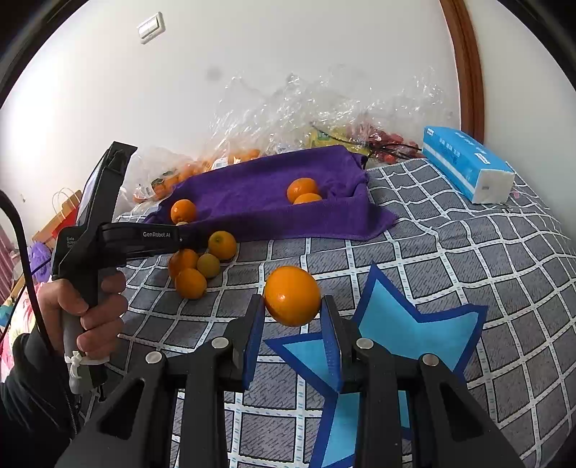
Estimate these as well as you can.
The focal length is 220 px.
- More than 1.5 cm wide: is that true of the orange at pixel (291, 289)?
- Yes
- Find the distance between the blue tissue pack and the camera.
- 20.4 cm
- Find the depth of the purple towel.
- 34.9 cm
